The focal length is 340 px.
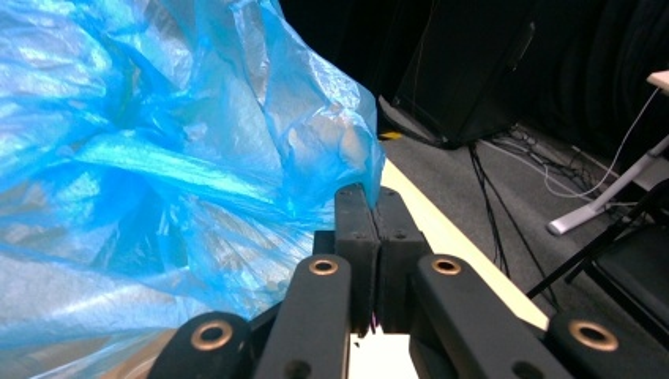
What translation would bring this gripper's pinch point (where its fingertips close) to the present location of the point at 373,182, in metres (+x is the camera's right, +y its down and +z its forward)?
(0.006, -0.009, 0.013)

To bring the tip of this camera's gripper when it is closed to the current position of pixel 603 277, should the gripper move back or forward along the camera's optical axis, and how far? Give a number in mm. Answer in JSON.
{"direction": "forward", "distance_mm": 804}

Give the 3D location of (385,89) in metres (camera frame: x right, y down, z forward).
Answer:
(0.285, -0.545, 1.872)

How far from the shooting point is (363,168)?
0.427 ft

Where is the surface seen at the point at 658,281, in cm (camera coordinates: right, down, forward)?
(84.8, 24.2, 89.0)

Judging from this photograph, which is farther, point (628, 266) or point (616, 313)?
point (616, 313)

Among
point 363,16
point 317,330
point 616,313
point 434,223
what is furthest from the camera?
point 363,16

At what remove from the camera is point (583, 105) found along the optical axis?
1.91m

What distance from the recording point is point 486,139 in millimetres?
2079

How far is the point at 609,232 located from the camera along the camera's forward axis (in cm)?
95.9

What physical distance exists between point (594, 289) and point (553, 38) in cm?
114.0

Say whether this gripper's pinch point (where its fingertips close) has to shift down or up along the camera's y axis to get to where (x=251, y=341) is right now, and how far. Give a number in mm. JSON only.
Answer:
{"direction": "down", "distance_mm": 21}

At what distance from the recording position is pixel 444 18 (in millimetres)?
1544

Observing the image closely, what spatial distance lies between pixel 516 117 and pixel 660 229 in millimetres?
1220

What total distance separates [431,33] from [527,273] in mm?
1157

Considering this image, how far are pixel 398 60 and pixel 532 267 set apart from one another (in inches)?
45.11

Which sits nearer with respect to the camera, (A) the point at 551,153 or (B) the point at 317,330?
(B) the point at 317,330

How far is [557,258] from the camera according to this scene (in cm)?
148.3

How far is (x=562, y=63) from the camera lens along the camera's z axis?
1.88m

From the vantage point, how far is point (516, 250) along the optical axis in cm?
146.8

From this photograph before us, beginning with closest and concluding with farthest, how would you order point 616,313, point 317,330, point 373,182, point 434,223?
point 317,330, point 373,182, point 434,223, point 616,313

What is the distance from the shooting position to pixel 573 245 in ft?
5.13

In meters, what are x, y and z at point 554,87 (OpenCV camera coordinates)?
(1.279, -0.586, 1.969)

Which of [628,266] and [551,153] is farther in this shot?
[551,153]

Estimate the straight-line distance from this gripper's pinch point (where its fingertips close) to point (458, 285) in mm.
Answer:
50

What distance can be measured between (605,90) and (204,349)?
91.87 inches

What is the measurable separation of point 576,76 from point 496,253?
1189mm
